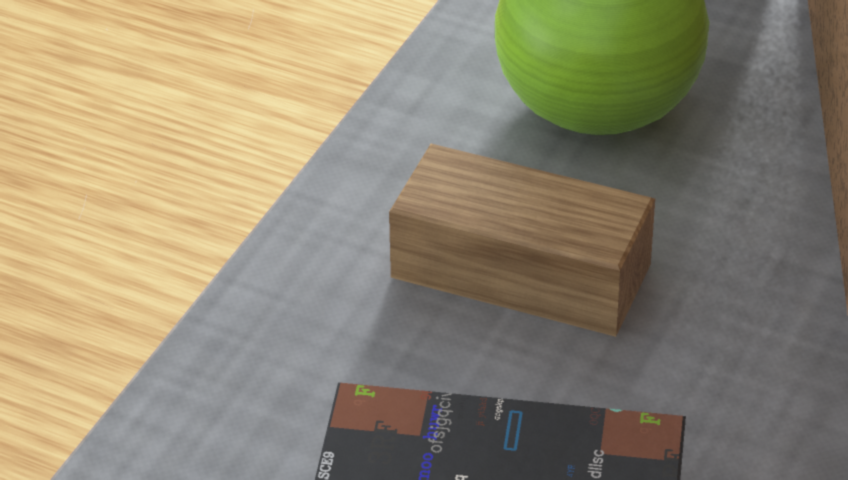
**Question:** Tell me how far it is between the block at (522, 238) and the spot at pixel (185, 240).
**Answer:** 114.4 centimeters

**Question:** Tell me how far it is between the spot at pixel (558, 417) and the spot at pixel (496, 262).
**Answer:** 7.7 centimeters

**Question:** Tell me how far it is between the spot at pixel (29, 7) and the spot at pixel (30, 400).
**Answer:** 44.6 centimeters

**Question:** Tell me how far it is between the spot at pixel (444, 149) and the spot at pixel (179, 353).
**Answer:** 9.3 centimeters

**Question:** Tell me the distance between the camera and the block at (522, 238).
**Answer:** 65.2 centimeters

